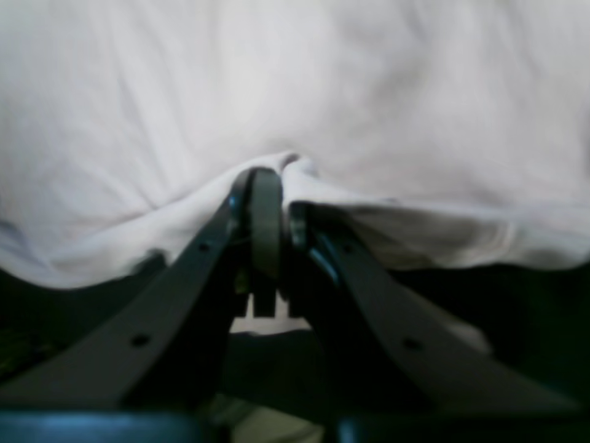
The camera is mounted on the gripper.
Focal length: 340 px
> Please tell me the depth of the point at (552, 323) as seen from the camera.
approximately 0.140 metres
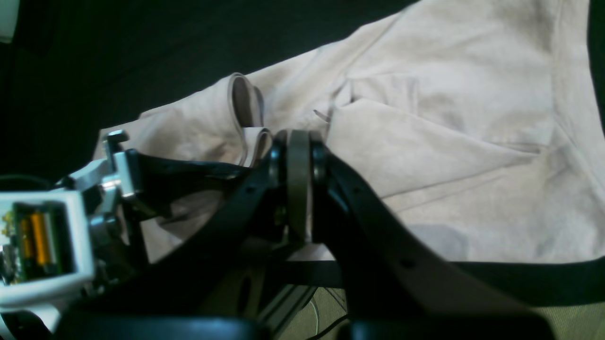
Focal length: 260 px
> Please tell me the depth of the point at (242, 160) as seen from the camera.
approximately 0.234 metres
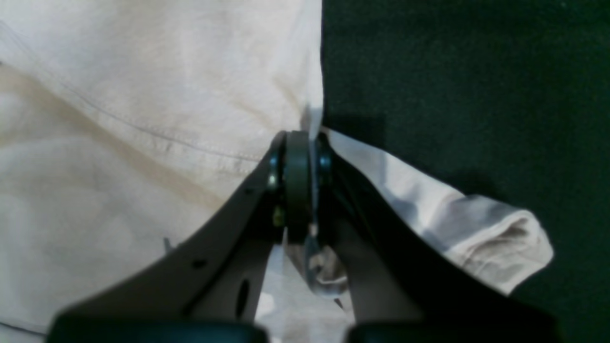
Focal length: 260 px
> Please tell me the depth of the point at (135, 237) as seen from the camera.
approximately 0.140 metres
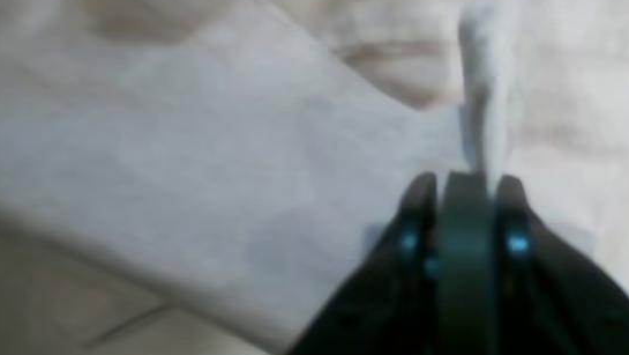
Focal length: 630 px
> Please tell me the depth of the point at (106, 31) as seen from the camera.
approximately 0.181 metres
